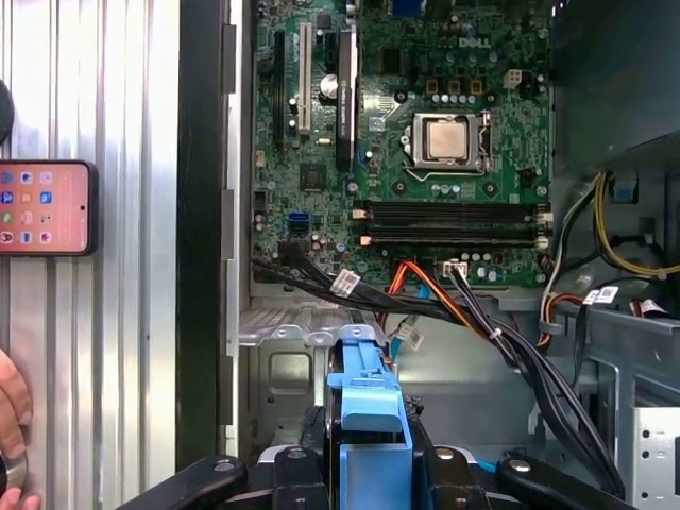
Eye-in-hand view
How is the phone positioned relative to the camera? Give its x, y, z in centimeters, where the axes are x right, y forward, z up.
(-24.1, 34.3, 5.2)
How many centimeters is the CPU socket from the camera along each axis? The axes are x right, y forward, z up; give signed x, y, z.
(8.5, 34.4, 9.5)
